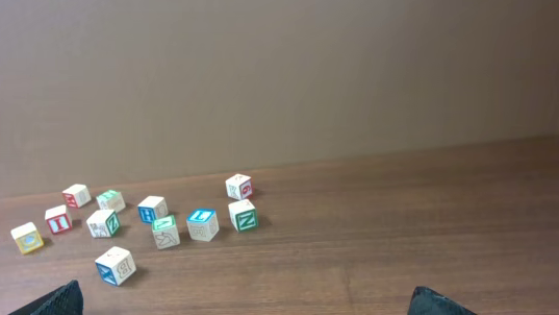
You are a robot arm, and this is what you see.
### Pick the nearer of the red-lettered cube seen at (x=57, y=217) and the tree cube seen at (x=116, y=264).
The tree cube.

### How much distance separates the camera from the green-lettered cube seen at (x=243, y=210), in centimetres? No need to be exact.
About 45 cm.

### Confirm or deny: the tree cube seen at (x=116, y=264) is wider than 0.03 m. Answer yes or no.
Yes.

